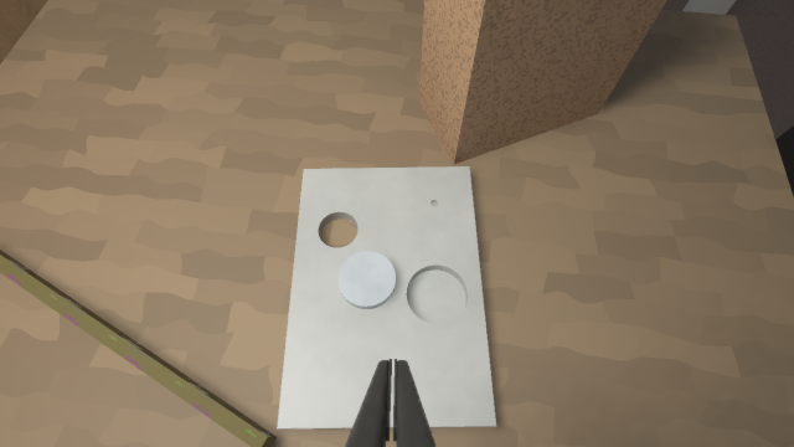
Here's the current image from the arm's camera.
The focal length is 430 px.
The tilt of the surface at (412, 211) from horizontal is 0°.
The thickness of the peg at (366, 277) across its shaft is 1.6 in.
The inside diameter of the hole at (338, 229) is 1.2 in.
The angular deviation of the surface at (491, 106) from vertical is 0°.
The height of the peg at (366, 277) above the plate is 0.3 in.
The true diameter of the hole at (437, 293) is 1.7 in.
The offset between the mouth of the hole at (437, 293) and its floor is 0.4 in.
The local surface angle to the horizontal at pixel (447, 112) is 90°.
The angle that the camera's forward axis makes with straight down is 27°.
